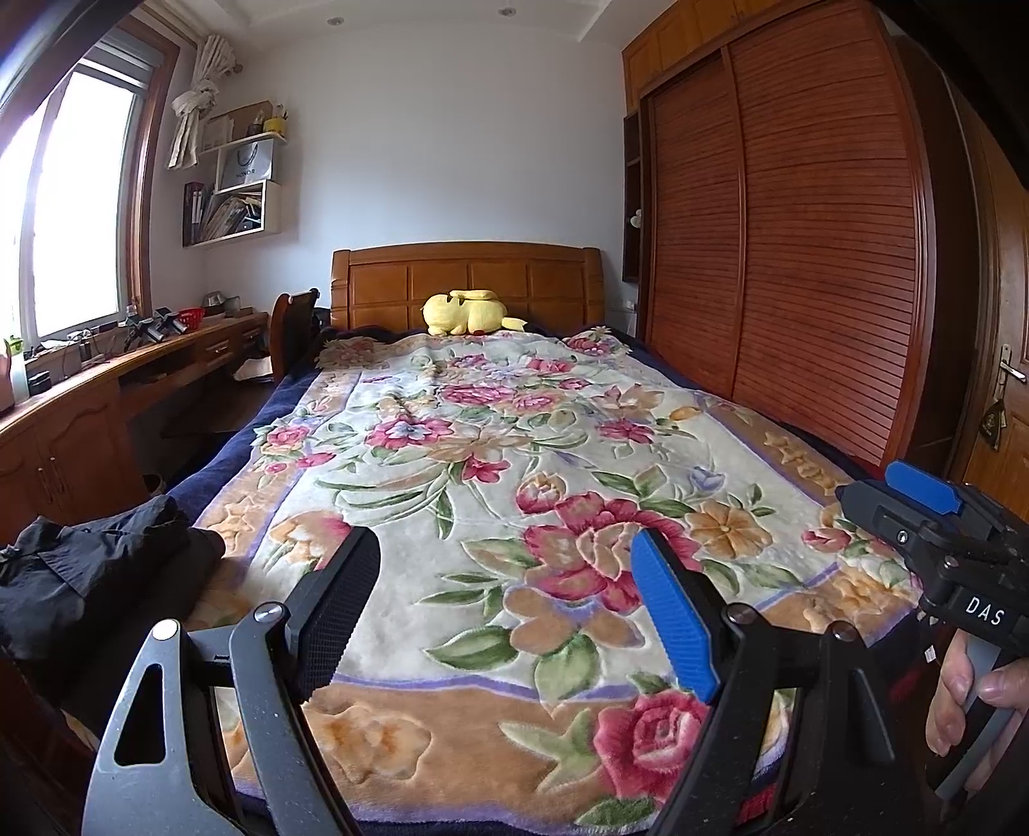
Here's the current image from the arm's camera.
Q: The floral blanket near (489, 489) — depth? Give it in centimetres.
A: about 67.7 centimetres
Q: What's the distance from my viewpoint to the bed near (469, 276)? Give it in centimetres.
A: about 182.7 centimetres
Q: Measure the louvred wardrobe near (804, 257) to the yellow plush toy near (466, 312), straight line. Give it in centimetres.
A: about 132.1 centimetres
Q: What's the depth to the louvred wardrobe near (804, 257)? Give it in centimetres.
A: about 75.3 centimetres
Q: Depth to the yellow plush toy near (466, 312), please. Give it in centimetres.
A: about 166.0 centimetres
